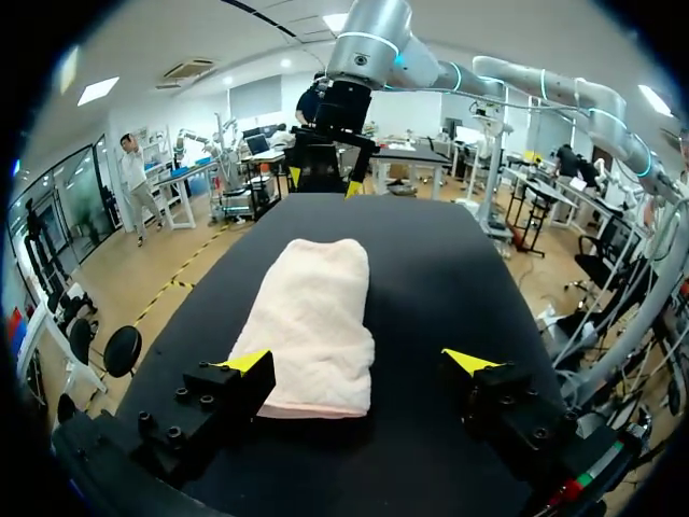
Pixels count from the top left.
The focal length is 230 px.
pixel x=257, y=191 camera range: 89.8 inches.
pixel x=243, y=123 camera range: 156.6 inches.
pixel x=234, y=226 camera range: 89.7 inches.
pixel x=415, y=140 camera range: 126.6 inches.
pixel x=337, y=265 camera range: 16.0 inches.
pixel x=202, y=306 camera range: 14.3 inches.
